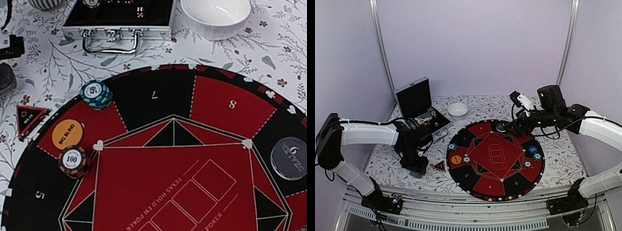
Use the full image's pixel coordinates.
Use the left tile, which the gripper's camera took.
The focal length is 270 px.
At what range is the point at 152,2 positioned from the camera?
0.500 m

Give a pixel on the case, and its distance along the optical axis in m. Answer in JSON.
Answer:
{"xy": [118, 28], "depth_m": 0.432}

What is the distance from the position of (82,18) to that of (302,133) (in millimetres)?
441

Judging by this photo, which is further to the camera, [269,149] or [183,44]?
[183,44]

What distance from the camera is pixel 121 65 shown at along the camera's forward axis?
1.416 ft

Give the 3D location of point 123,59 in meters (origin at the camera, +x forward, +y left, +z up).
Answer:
(0.439, 0.050, 0.094)

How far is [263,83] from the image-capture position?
0.388m

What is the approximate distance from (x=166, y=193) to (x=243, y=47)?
0.916ft

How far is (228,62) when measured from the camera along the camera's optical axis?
1.361ft

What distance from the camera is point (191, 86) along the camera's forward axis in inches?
15.51

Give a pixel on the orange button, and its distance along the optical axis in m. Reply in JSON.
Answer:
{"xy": [67, 134], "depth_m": 0.369}

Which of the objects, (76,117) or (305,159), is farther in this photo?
(76,117)

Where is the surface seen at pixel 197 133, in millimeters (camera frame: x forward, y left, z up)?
(356, -59, -24)

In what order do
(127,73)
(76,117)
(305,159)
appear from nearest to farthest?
1. (305,159)
2. (76,117)
3. (127,73)

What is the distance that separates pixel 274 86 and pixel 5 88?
1.429 feet

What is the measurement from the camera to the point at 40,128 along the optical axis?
1.262ft

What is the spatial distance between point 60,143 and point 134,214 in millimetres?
147

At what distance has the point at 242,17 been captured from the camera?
39.8 centimetres

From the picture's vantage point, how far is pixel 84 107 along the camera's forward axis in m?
0.396
